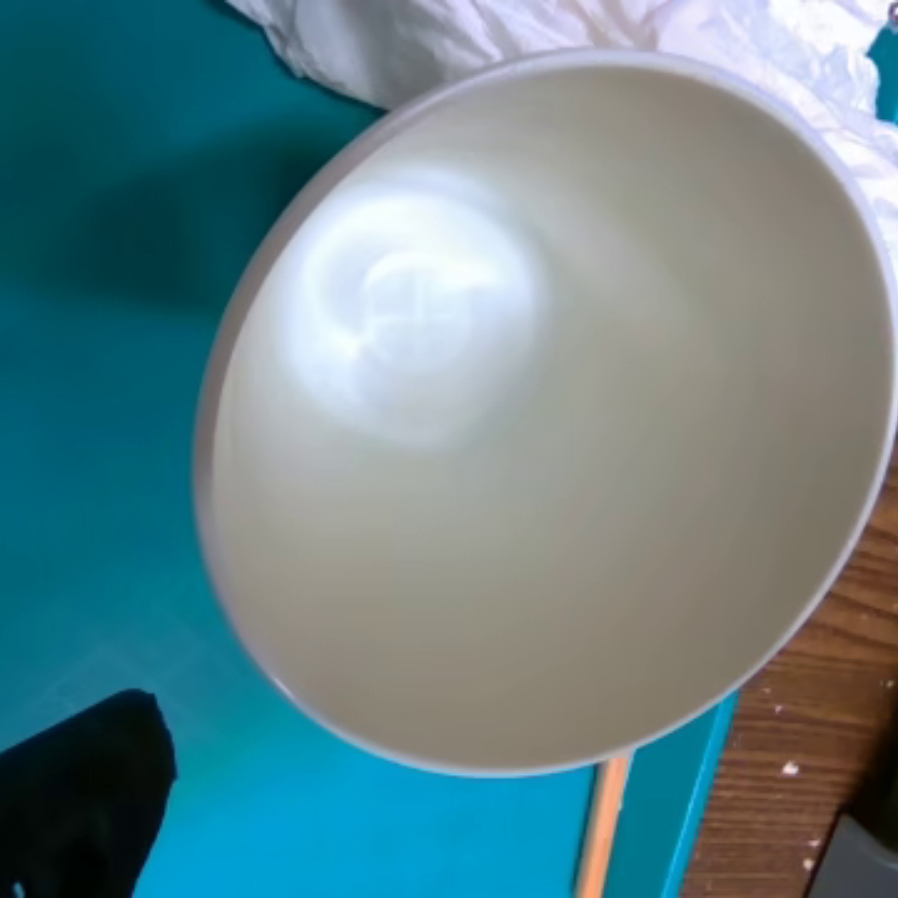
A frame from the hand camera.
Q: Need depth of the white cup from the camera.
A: Around 13.1 cm.
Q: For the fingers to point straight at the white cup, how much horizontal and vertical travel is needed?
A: Move 0.1 cm right and 1.8 cm up.
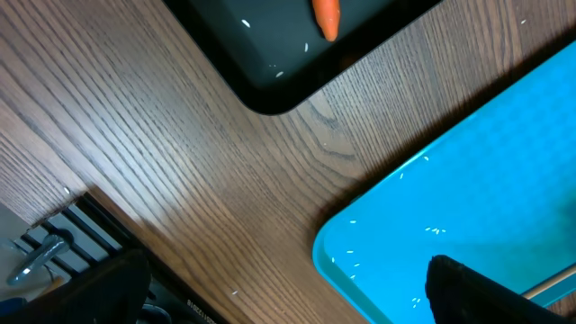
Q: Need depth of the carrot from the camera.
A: Around 19.1 cm.
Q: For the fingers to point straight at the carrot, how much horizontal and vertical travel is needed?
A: Move 2.6 cm right and 7.4 cm up.
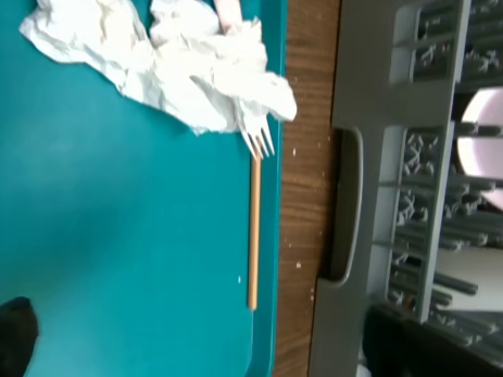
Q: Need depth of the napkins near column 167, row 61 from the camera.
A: Around 21.4 cm.
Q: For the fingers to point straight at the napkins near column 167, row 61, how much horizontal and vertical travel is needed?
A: Move 2.0 cm left and 4.9 cm up.
